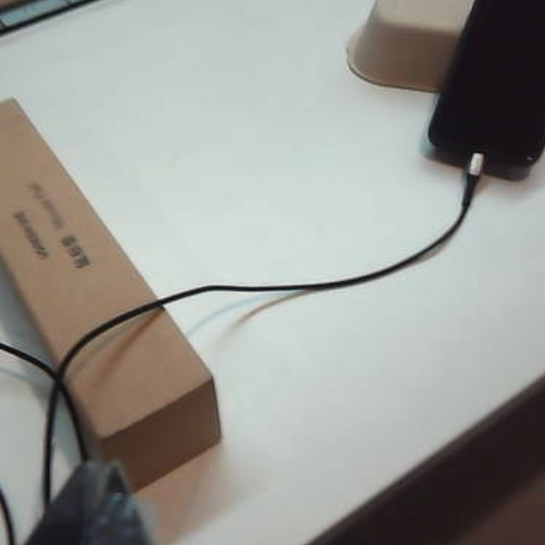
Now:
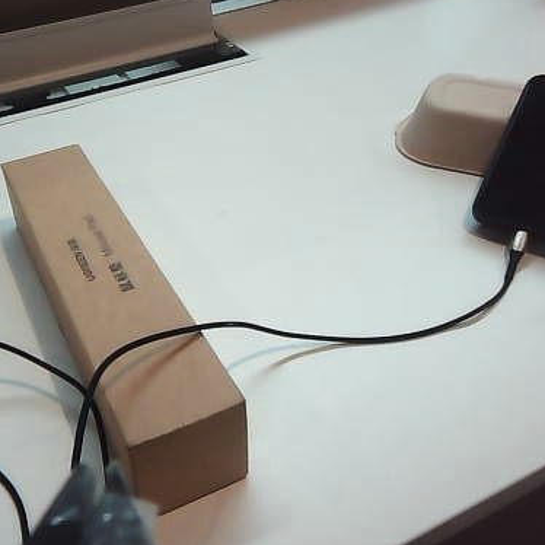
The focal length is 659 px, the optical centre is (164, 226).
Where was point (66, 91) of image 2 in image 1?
[0, 21]
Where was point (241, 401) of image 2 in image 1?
[208, 379]
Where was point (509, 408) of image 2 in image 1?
[469, 342]
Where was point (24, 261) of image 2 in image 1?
out of view
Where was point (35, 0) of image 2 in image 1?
out of view
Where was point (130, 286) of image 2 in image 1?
[85, 261]
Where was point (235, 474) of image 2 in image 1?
[209, 441]
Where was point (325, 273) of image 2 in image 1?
[284, 214]
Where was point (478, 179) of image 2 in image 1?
[433, 97]
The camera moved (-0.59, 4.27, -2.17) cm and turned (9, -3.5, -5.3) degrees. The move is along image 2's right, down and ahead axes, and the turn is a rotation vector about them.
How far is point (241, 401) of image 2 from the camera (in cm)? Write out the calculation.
In image 1: (208, 379)
Lens distortion: small
Without the rotation = (208, 379) rotated by (-9, 3.5, 5.3) degrees = (232, 500)
Parallax in y = 500 − 401 = 99 px
Pixels from centre = 500 − 226 = 274 px
Depth = (focal length × move down − pixels from centre × move ahead) / parallax = (659 × 4.27 − 274 × (-2.17)) / 99 = (2813.93 − (-594.58)) / 99 = 3408.51 / 99 = 34.4 cm
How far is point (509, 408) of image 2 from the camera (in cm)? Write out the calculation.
In image 1: (469, 342)
Lens distortion: small
Without the rotation = (469, 342) rotated by (-9, 3.5, 5.3) degrees = (517, 491)
Parallax in y = 491 − 408 = 83 px
Pixels from centre = 491 − 226 = 265 px
Depth = (focal length × move down − pixels from centre × move ahead) / parallax = (659 × 4.27 − 265 × (-2.17)) / 83 = (2813.93 − (-575.05)) / 83 = 3388.98 / 83 = 40.8 cm
